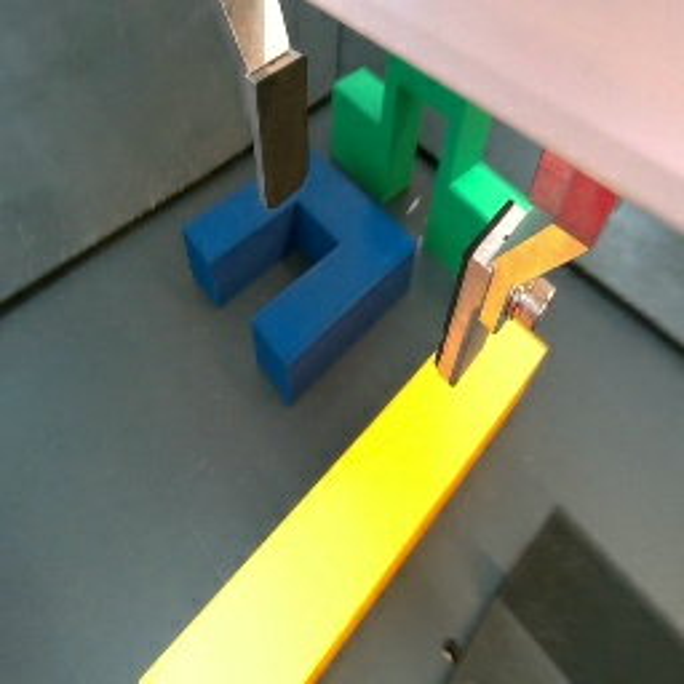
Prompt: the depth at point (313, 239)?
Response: 26.5 cm.

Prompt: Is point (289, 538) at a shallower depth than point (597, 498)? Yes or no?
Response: Yes.

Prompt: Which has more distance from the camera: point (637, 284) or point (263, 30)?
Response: Point (637, 284).

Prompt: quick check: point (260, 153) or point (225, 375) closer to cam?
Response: Point (260, 153).

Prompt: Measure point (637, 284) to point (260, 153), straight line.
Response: 24.5 cm.

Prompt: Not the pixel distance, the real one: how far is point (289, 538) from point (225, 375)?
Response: 9.8 cm.

